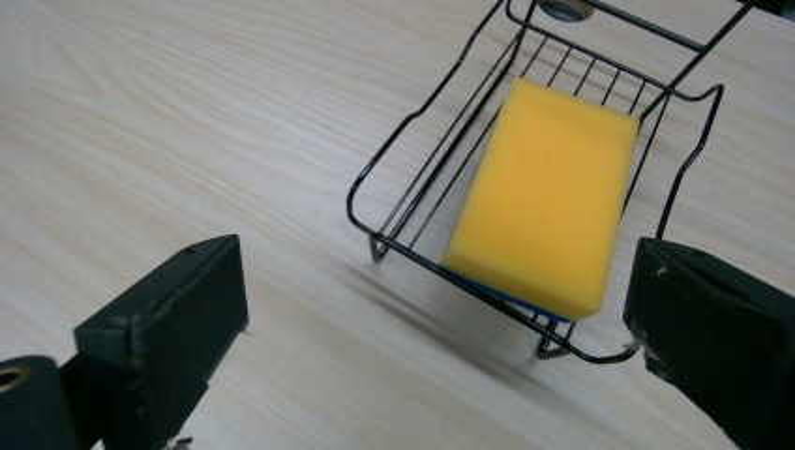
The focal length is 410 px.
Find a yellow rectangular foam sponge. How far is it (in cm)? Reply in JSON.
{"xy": [537, 227], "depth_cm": 18.3}
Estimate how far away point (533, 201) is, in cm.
18.9
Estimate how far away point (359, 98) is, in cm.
29.8
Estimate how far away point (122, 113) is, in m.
0.28
